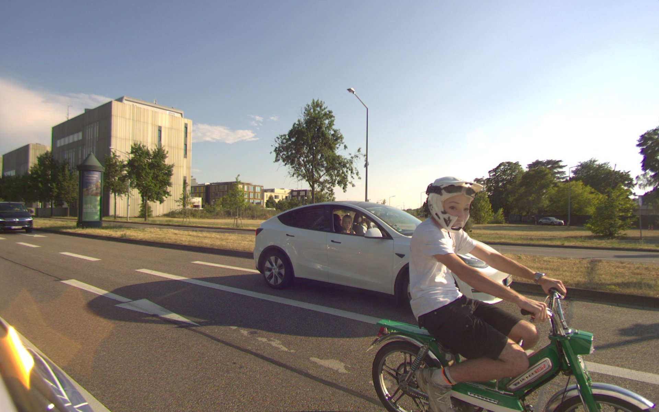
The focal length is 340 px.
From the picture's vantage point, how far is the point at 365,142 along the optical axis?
26060 mm

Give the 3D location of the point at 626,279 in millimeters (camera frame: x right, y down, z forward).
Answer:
(6003, 1440, 6807)

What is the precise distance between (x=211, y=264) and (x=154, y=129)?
257ft

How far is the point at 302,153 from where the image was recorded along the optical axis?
30702 millimetres

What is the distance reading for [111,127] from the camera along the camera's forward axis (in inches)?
2767

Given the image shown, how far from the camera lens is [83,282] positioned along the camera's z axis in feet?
23.4

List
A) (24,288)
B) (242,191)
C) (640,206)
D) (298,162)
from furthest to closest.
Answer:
(242,191)
(298,162)
(640,206)
(24,288)

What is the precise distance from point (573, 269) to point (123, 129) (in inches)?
3218

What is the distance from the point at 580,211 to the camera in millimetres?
65378

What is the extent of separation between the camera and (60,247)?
14.1 metres

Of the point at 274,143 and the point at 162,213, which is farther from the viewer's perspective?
the point at 162,213

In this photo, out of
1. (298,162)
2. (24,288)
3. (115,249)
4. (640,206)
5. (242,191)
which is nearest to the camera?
(24,288)

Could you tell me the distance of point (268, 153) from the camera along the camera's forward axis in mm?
28395

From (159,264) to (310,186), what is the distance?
20598 mm

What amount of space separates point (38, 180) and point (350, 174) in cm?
7195

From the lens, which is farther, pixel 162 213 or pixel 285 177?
pixel 162 213

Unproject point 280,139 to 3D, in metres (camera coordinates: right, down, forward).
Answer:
(-3.46, -5.02, 26.93)

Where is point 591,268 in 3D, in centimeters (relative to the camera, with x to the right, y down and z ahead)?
(627, 146, 803)

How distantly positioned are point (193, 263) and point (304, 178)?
23047 millimetres

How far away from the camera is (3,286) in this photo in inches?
266

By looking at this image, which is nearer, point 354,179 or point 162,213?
point 354,179

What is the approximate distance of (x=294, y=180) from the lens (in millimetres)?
30932

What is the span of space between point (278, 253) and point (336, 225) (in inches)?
47.9
